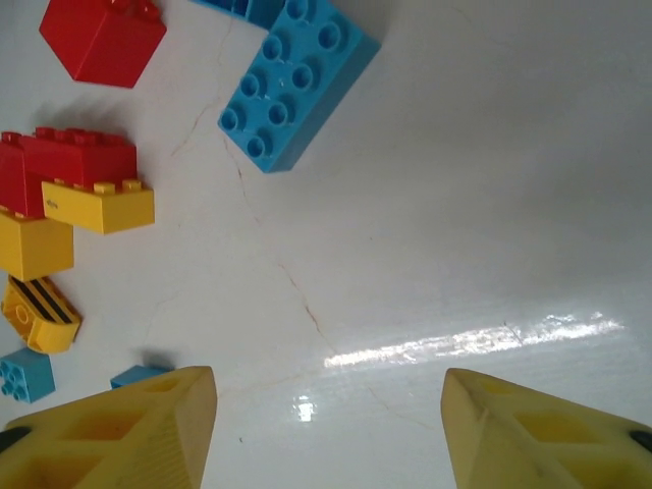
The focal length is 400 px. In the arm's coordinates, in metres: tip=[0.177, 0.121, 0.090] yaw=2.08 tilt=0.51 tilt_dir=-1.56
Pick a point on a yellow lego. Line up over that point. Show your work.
Yellow lego: at (107, 209)
Where the gripper would land: (414, 286)
Gap right in the image ~ -0.146 m
Gap up in the image ~ 0.026 m
Image right, in the arm's axes = (cos(yaw), sin(yaw)) = (cos(2.08), sin(2.08)) = (-0.487, 0.873)
Image up, in the arm's axes = (-sin(yaw), cos(yaw)) = (-0.873, -0.487)
Move = gap right * image right + gap up * image up = -0.146 * (-0.487, 0.873) + 0.026 * (-0.873, -0.487) = (0.048, -0.140) m
Goal = tip + move = (0.177, 0.121) + (0.048, -0.140) = (0.225, -0.019) m
Distance to move = sqrt(0.048**2 + (-0.140)**2) = 0.148 m
Lined up to begin with (within 0.02 m)? 0.148 >= 0.02, so no
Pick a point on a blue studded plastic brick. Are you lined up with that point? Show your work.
Blue studded plastic brick: at (313, 55)
Where the gripper would land: (414, 286)
Gap right in the image ~ -0.036 m
Gap up in the image ~ 0.088 m
Image right, in the arm's axes = (cos(yaw), sin(yaw)) = (cos(2.08), sin(2.08)) = (-0.487, 0.873)
Image up, in the arm's axes = (-sin(yaw), cos(yaw)) = (-0.873, -0.487)
Move = gap right * image right + gap up * image up = -0.036 * (-0.487, 0.873) + 0.088 * (-0.873, -0.487) = (-0.059, -0.074) m
Goal = tip + move = (0.177, 0.121) + (-0.059, -0.074) = (0.118, 0.047) m
Distance to move = sqrt((-0.059)**2 + (-0.074)**2) = 0.095 m
Lined up (within 0.02 m)? 0.095 >= 0.02, so no
